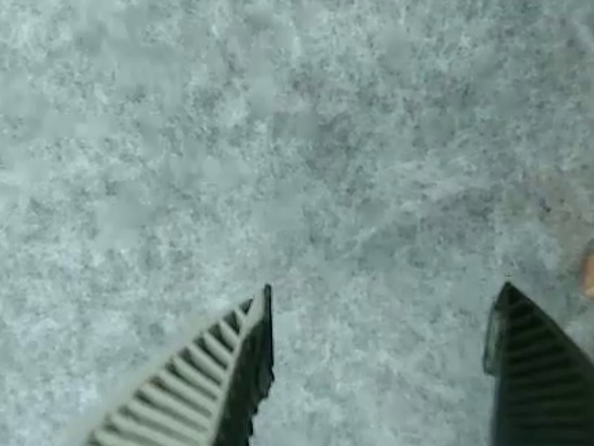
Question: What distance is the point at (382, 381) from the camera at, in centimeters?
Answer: 15 cm

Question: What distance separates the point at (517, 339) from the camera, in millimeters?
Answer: 112 mm

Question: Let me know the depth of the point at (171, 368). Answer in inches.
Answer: 4 in

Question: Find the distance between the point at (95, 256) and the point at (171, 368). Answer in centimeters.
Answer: 5 cm

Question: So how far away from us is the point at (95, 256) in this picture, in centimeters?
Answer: 15 cm

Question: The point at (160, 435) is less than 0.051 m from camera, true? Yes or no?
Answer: no

